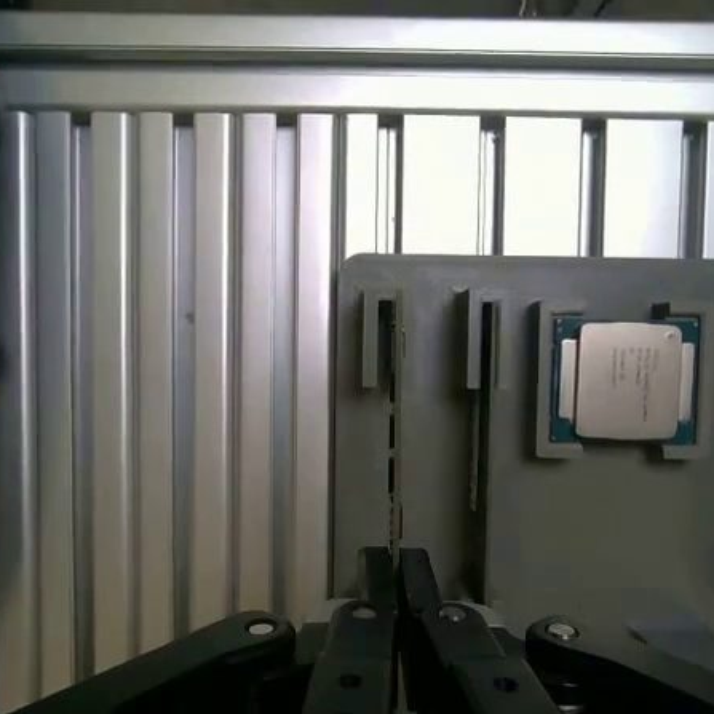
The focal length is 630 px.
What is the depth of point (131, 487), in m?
0.250
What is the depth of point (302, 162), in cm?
24.4
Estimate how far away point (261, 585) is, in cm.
25.1
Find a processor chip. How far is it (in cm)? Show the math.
Location: (630, 398)
Opposite edges: (628, 323), (628, 440)
Size in pixels = 440 - 323 = 117 px
Actual size ≈ 4.2 cm
Depth = focal length * actual size / size in pixels = 630 * 4.2 / 117 = 22.6 cm
